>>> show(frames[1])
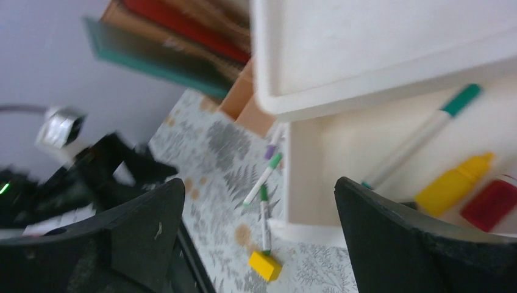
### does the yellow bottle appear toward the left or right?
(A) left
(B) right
(B)

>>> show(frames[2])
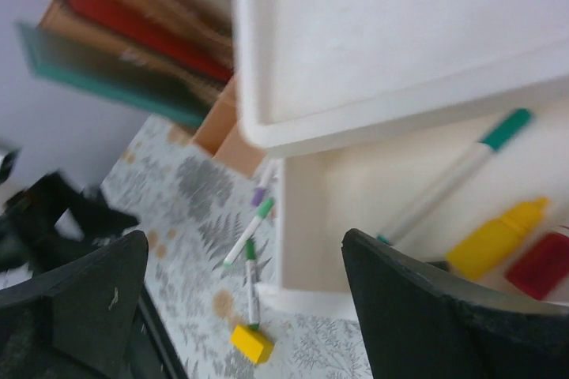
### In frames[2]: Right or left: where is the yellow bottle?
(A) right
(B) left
(A)

